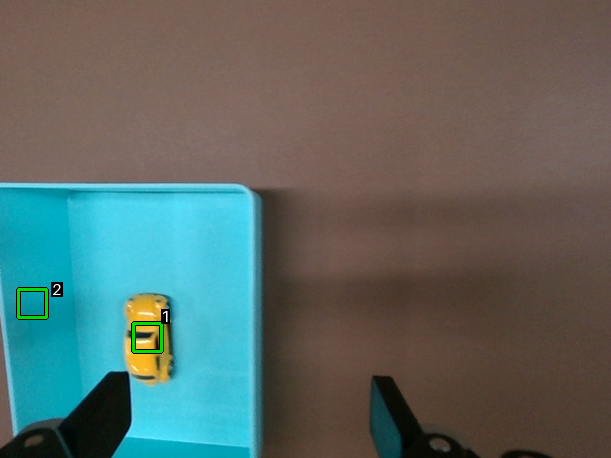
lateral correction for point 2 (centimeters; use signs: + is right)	-24.4
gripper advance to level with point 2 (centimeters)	25.4
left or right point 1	left
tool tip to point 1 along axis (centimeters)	27.4
